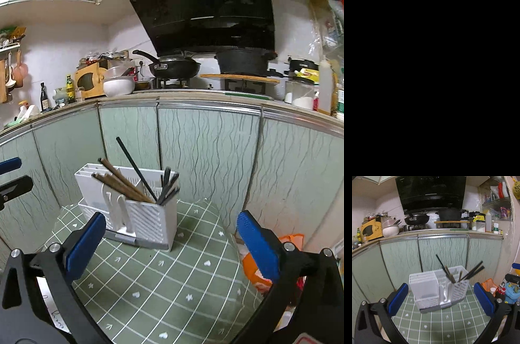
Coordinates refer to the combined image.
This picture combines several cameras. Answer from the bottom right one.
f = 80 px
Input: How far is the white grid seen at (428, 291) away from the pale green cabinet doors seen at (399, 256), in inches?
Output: About 23.3 inches.
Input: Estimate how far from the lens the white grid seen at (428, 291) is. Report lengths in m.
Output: About 0.296 meters.
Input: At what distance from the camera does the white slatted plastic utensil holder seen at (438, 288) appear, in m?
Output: About 0.282 meters.
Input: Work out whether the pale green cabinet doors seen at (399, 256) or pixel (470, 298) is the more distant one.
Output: The pale green cabinet doors seen at (399, 256).
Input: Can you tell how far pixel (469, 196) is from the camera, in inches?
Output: About 35.9 inches.
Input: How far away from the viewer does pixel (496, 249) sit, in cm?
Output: About 67.4 centimeters.
